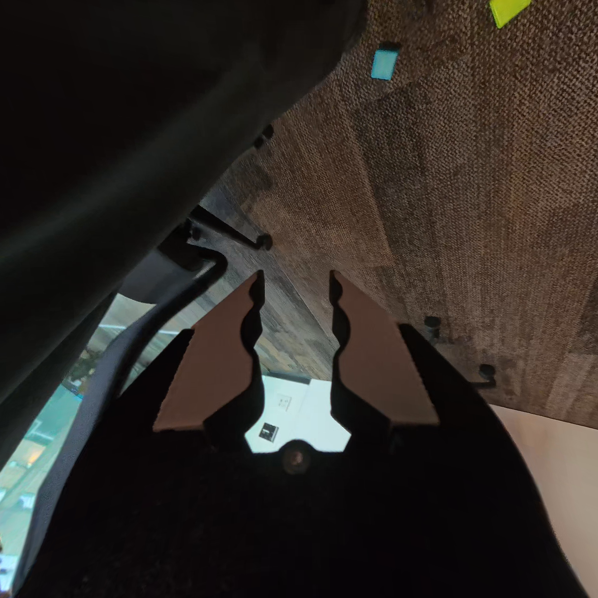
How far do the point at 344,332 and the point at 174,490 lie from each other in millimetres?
70

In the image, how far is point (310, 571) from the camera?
1.51 inches

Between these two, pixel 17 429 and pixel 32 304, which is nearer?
pixel 32 304

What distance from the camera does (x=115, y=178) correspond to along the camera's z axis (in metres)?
0.111

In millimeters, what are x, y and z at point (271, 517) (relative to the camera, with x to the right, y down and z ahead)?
(-5, 38, 44)

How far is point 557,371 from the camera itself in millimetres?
999

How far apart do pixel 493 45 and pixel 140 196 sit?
2.222 ft

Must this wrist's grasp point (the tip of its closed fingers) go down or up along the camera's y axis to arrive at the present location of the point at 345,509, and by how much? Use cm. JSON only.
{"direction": "down", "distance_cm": 5.2}

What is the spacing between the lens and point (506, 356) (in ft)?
3.433

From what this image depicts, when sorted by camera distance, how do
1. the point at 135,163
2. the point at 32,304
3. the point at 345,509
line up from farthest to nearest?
the point at 135,163
the point at 32,304
the point at 345,509

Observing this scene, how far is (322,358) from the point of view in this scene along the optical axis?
1791 mm

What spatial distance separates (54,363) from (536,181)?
861mm

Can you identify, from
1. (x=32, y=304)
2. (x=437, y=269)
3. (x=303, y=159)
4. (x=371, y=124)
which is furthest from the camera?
(x=437, y=269)

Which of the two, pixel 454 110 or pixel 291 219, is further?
pixel 291 219

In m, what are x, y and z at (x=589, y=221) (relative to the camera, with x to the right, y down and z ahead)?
(0.688, -0.184, 0.593)

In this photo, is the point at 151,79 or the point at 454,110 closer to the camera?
the point at 151,79

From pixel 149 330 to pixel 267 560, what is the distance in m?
0.495

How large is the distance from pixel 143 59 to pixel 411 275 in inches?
37.30

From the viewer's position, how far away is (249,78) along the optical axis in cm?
17.7

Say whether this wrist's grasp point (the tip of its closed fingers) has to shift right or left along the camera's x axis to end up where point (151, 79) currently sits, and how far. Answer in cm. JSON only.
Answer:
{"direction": "left", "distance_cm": 6.4}

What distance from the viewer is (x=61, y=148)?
0.085 m

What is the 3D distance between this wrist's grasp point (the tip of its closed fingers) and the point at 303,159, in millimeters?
718

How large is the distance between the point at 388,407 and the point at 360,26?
711mm

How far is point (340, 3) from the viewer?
1.169 feet

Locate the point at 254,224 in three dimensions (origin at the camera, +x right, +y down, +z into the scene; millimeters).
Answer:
(-182, -306, 1026)

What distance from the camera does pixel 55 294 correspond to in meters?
0.102

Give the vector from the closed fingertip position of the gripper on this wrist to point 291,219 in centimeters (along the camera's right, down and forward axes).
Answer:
(-2.9, -28.2, 78.4)
